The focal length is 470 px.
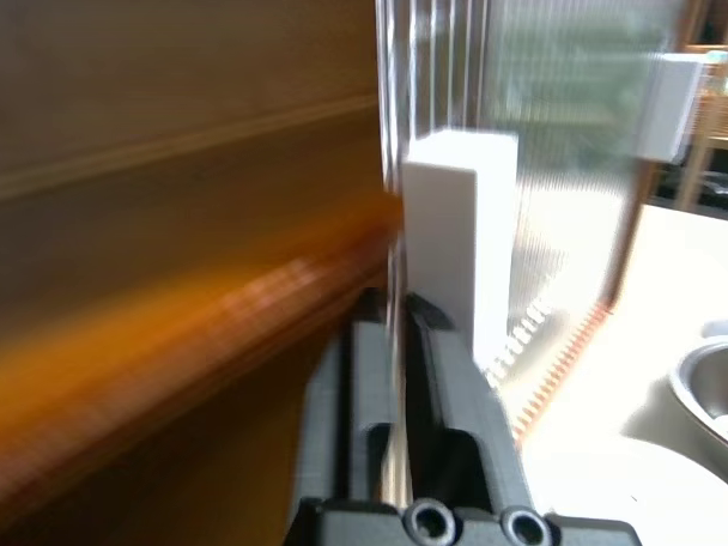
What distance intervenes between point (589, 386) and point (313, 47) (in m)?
0.277

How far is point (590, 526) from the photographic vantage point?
0.202 ft

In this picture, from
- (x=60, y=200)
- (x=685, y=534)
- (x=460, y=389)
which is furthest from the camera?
(x=685, y=534)

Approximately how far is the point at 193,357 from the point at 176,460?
3.4 cm

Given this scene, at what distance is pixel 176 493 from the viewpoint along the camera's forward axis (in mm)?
127

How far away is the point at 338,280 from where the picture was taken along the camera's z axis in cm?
10.5

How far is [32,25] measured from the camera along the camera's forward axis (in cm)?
9.0

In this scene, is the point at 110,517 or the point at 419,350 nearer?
the point at 419,350

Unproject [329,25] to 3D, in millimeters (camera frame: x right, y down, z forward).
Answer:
(-10, -72, 136)

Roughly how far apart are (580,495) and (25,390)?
0.807 feet

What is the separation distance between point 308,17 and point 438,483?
0.399ft

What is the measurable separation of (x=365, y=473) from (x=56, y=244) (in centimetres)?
8.4

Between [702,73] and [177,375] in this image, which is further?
[702,73]

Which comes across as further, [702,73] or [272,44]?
[702,73]

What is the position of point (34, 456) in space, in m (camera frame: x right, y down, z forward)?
(-0.066, 0.037, 0.093)

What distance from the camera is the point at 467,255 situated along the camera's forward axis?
3.85 inches

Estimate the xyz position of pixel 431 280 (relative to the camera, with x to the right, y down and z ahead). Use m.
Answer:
(0.015, 0.002, 0.104)

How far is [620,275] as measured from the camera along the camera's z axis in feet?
1.212

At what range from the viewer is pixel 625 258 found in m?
0.364

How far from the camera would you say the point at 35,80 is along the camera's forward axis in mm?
93

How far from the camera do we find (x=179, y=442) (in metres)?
0.121

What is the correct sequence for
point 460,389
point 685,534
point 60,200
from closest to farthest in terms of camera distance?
point 460,389 → point 60,200 → point 685,534

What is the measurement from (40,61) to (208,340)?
0.222ft
